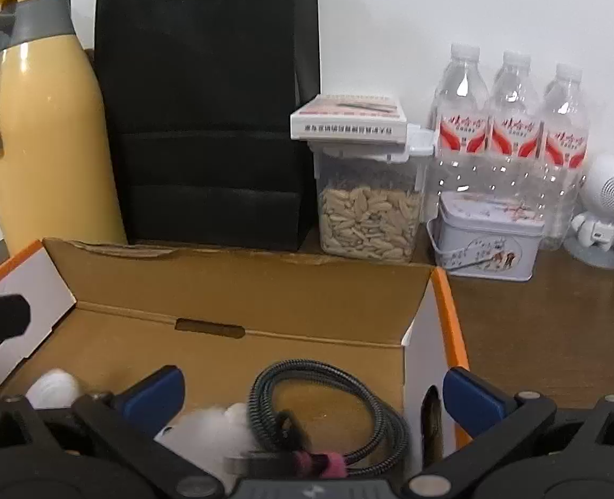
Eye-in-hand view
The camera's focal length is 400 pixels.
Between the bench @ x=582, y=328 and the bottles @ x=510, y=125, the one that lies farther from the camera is the bottles.
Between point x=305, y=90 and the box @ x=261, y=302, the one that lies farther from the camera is point x=305, y=90.
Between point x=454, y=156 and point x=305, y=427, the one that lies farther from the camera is point x=454, y=156.
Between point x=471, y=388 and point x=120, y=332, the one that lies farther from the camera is point x=120, y=332.
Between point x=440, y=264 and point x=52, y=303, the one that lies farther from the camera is point x=440, y=264.
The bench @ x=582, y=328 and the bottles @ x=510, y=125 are 9in apart.
